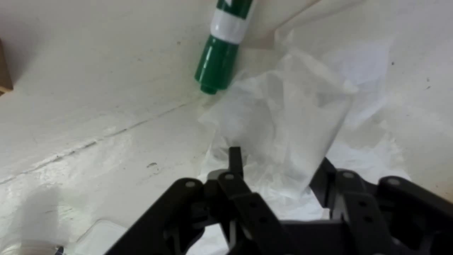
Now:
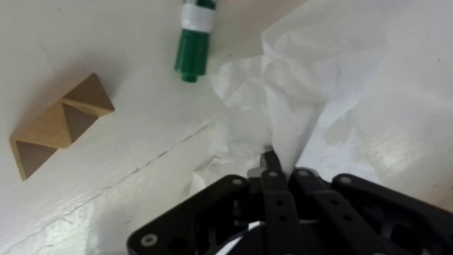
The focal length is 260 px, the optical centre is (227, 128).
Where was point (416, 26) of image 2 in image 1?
[410, 42]
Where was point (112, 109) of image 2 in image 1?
[10, 88]
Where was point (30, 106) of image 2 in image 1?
out of view
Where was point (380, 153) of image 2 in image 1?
hidden
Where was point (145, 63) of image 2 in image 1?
[67, 36]
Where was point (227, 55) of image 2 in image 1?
[173, 41]
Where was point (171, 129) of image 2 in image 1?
[101, 119]
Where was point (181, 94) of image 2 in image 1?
[114, 79]
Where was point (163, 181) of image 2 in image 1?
[90, 174]
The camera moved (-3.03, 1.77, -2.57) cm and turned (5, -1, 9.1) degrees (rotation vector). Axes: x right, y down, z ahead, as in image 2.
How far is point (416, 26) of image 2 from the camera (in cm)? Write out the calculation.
Same point in image 1: (410, 42)
Lens distortion: small
With the camera's turn undone = (410, 42) rotated by (-5, 1, -9.1) degrees = (397, 38)
Shift in x = 397 − 416 = -19 px
Pixels from centre = 397 − 227 = 170 px
Depth = (focal length × move right − pixels from centre × move ahead) / shift = (260 × (-3.03) − 170 × (-2.57)) / (-19) = (-787.8 − (-436.9)) / (-19) = -350.9 / (-19) = 18.5 cm
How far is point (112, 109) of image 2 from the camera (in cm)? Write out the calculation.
Same point in image 1: (10, 88)
Lens distortion: small
With the camera's turn undone = (10, 88) rotated by (-5, 1, -9.1) degrees = (17, 145)
Shift in x = 17 − 112 = -95 px
Pixels from centre = 17 − 227 = -210 px
Depth = (focal length × move right − pixels from centre × move ahead) / shift = (260 × (-3.03) − (-210) × (-2.57)) / (-95) = (-787.8 − 539.7) / (-95) = -1327.5 / (-95) = 14.0 cm
